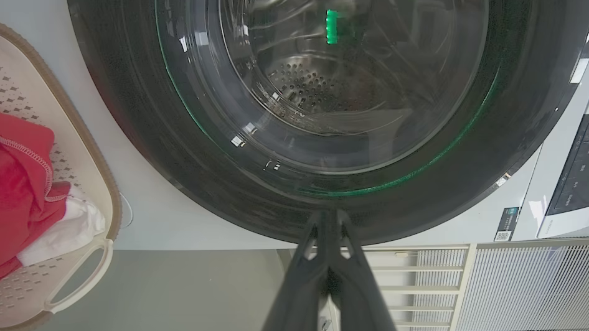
Report the depth value at the point at (480, 205).
a) 7.2 inches
b) 10.4 inches
c) 15.2 inches
c)
Give me the range from the camera to the point at (309, 4).
a) 28.8 inches
b) 13.2 inches
c) 19.5 inches
d) 42.4 inches
b)
How far are the point at (311, 169) and the point at (480, 205) from each other?
a) 13.6 inches
b) 6.3 inches
c) 9.3 inches
c)
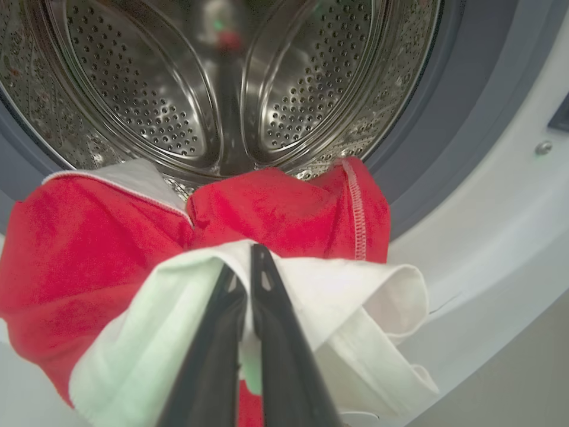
Report the depth value at the point at (556, 120).
a) 4.5 inches
b) 6.5 inches
b)
Give me the range from the camera to the point at (203, 213).
a) 3.4 inches
b) 15.0 inches
c) 1.6 inches
d) 7.2 inches
d)
How far are the point at (88, 318) and the point at (564, 181) from each other?
a) 11.1 inches
b) 6.0 inches
a)
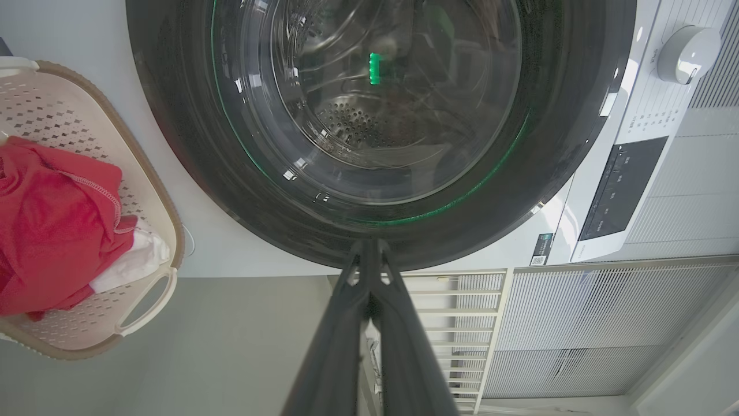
Report the depth value at the point at (546, 114).
a) 11.6 inches
b) 6.7 inches
c) 3.8 inches
d) 2.2 inches
a)
Give me the range from the camera to the point at (176, 263).
a) 16.5 inches
b) 10.8 inches
a)
How far are the point at (324, 18) and the point at (180, 43) from each other?
a) 6.0 inches
b) 1.9 inches
c) 3.4 inches
a)
